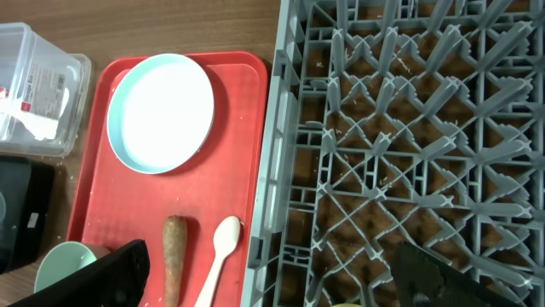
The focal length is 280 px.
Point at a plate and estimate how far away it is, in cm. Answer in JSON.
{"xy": [162, 105], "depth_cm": 42.6}
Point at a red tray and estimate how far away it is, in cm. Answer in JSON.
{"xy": [125, 201], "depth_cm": 41.8}
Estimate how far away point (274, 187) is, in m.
0.29
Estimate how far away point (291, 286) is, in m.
0.33
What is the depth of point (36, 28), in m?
0.55
